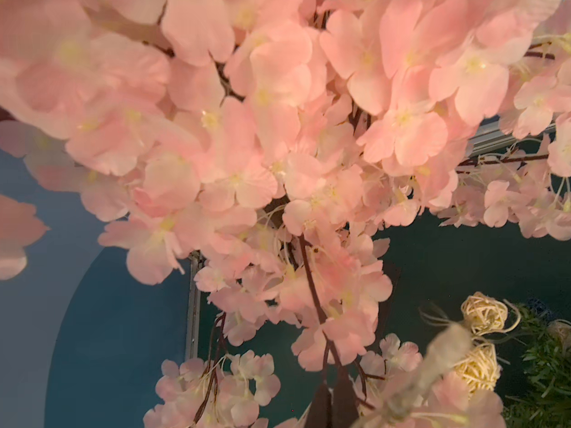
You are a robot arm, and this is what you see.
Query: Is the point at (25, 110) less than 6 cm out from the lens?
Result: no
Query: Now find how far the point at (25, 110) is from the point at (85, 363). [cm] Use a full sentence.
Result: The point at (85, 363) and the point at (25, 110) are 45.3 cm apart.
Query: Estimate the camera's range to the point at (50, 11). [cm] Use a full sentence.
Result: The point at (50, 11) is at a depth of 8.3 cm.
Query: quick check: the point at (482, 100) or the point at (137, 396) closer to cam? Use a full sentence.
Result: Between the point at (482, 100) and the point at (137, 396), the lens is nearest to the point at (482, 100).
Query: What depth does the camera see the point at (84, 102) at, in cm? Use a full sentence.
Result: The photo places the point at (84, 102) at a depth of 10.5 cm.
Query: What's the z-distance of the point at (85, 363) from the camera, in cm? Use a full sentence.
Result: In camera coordinates, the point at (85, 363) has a depth of 45.3 cm.
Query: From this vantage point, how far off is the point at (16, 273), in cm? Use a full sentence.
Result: The point at (16, 273) has a depth from the camera of 15.6 cm.
